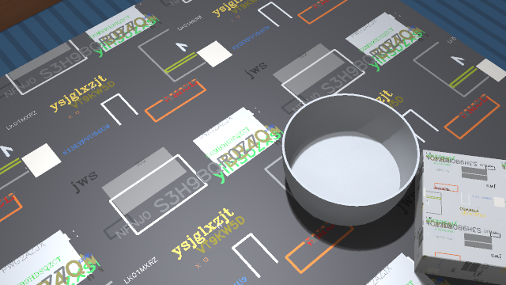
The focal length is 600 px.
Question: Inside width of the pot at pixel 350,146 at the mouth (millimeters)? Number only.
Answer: 153

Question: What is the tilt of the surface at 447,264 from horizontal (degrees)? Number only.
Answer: 90

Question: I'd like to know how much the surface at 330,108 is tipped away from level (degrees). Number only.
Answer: 85

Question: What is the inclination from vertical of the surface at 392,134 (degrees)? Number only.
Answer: 8

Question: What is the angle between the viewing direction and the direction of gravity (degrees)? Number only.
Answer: 35

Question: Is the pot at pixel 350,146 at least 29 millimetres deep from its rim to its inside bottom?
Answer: yes

